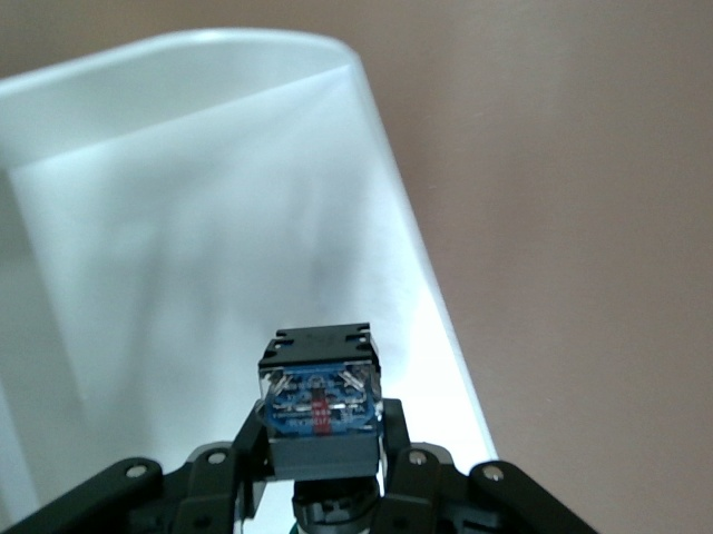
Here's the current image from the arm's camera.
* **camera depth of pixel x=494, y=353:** 30.0 centimeters
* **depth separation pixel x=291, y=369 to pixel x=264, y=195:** 15.7 centimeters
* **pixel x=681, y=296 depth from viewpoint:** 30.4 centimeters
